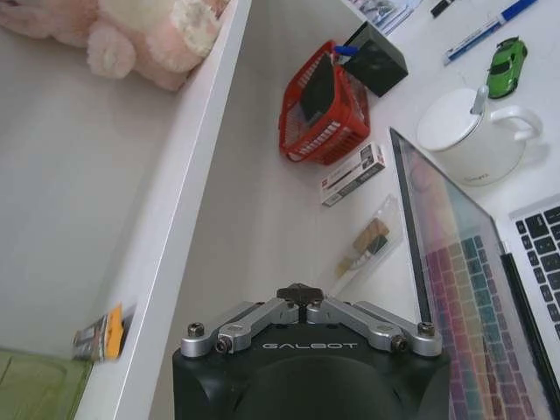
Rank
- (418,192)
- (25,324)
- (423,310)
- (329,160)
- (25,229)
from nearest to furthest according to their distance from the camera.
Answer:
(423,310)
(418,192)
(25,324)
(25,229)
(329,160)

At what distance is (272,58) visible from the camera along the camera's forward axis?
0.800 meters

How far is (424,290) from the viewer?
0.722ft

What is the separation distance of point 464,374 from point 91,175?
48.1 centimetres

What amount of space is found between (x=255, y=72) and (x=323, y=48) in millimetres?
168

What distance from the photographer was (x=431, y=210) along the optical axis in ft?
0.923

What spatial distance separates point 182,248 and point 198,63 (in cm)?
33.1

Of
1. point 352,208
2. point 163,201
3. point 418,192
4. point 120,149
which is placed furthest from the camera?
point 352,208

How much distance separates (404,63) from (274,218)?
39.9cm

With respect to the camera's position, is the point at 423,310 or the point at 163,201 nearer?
the point at 423,310

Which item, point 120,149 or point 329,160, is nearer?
point 120,149

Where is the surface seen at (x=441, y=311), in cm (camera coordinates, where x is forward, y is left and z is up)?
(22.3, -10.4, -6.3)

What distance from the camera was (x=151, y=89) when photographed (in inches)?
23.63

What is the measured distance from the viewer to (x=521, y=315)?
330mm

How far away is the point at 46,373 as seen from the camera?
0.831 ft

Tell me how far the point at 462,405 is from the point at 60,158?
51.0 cm

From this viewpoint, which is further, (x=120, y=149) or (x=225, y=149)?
(x=225, y=149)

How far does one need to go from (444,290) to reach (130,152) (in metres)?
0.471

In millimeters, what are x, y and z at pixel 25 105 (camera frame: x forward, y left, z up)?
(456, 342, 147)

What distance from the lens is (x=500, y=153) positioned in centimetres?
39.7

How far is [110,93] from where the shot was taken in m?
0.547

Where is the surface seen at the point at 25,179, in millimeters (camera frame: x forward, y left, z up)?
(418, 313, 43)

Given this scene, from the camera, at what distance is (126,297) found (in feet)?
0.876
